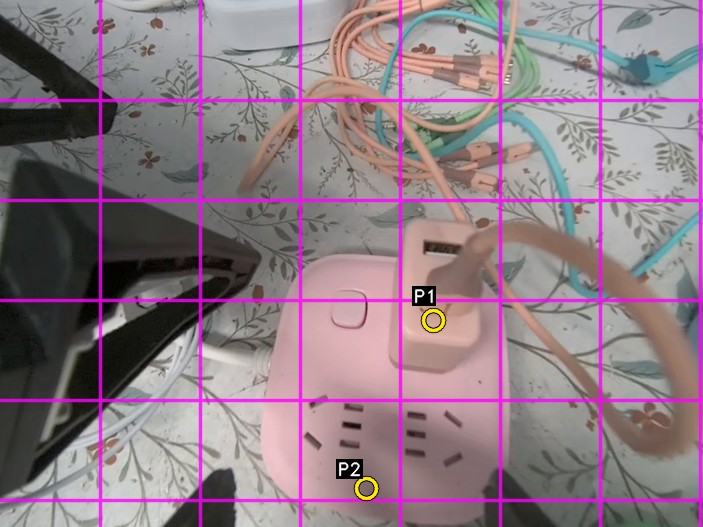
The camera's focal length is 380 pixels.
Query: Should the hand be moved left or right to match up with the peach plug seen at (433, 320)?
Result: right
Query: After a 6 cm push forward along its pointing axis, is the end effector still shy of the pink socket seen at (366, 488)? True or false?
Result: False.
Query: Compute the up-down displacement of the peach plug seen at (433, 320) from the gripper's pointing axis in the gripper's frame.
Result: That's 2.5 cm up, gripper frame.
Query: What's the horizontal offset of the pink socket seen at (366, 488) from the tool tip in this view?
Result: 0.4 cm right, more or less.
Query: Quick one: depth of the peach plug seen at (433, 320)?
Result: It's about 11.4 cm away.
